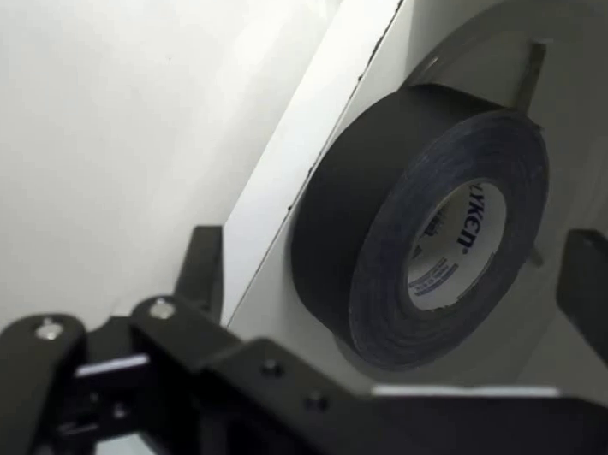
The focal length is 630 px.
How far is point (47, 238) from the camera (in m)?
0.313
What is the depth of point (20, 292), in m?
0.316
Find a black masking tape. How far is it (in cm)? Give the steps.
Location: (418, 218)
Endpoints: (340, 338), (493, 104)
Span in the image = √((493 - 340)² + (338 - 104)²) = 280 px
Actual span ≈ 13.8 cm
Depth = focal length × actual span / span in the image = 630 × 13.8 / 280 = 31.1 cm
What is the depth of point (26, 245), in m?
0.308
